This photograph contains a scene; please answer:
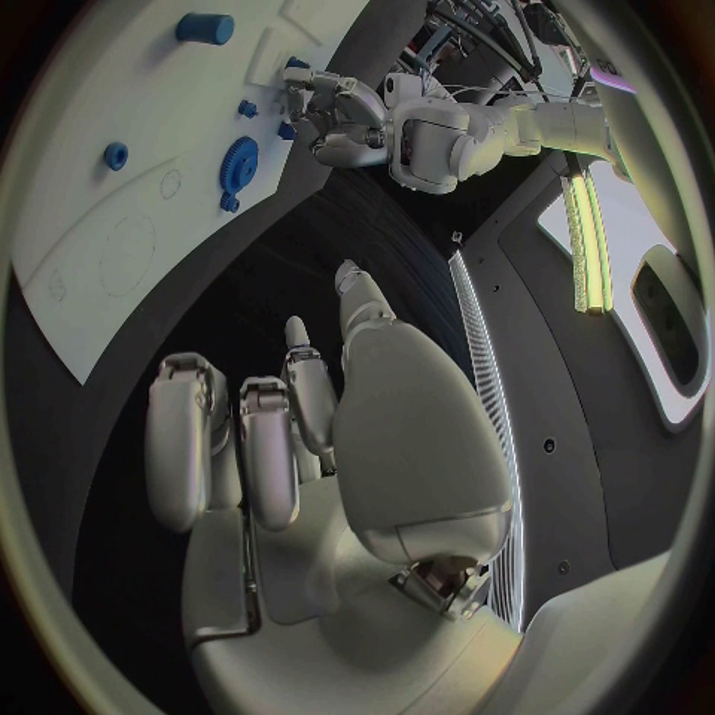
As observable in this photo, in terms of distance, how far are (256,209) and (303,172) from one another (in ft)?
0.584

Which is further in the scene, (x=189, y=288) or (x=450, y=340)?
(x=450, y=340)

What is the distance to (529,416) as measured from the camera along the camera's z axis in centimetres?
107.0

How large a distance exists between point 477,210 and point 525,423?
92.05 inches

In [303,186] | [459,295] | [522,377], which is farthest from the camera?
[459,295]

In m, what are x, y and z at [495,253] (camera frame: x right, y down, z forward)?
(1.685, -0.970, 1.885)

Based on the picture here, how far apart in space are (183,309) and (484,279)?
2538mm

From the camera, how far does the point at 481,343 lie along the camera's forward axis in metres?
1.686

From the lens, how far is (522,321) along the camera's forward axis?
136.6cm

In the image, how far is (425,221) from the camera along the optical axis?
2421 millimetres

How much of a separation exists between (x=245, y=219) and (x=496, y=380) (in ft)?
5.966

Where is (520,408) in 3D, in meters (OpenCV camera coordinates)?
(1.243, 0.305, 1.150)

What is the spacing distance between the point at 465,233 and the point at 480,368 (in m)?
1.764

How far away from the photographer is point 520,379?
4.029 ft

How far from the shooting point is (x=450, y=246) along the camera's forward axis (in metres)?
2.552

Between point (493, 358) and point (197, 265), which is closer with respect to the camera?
point (197, 265)

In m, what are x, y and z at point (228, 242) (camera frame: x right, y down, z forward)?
(-0.209, -0.157, 0.283)

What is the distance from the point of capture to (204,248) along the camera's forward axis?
0.224 m

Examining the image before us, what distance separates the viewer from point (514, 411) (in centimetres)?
118.4

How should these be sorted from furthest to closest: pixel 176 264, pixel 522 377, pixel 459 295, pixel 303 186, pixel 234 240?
1. pixel 459 295
2. pixel 522 377
3. pixel 303 186
4. pixel 234 240
5. pixel 176 264

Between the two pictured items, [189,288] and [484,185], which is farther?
[484,185]

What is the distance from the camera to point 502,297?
5.352 ft

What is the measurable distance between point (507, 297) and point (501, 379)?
70.7cm
